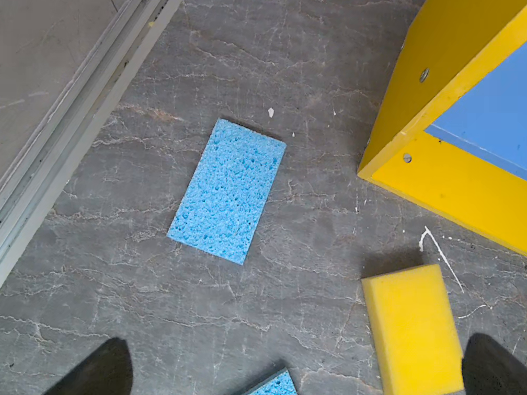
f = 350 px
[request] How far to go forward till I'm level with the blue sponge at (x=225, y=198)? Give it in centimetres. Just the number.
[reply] 22.7
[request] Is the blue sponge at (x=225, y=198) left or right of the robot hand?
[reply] left
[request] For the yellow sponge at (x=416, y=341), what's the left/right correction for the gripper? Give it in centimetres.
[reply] 10.5 right
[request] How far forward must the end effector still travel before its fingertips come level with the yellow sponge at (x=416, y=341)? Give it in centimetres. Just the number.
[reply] 14.5
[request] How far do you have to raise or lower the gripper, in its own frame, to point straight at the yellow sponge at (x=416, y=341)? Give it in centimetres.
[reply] 18.3 down
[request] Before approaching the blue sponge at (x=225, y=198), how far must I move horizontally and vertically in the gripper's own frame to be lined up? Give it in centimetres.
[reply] 6.9 left, 9.5 down
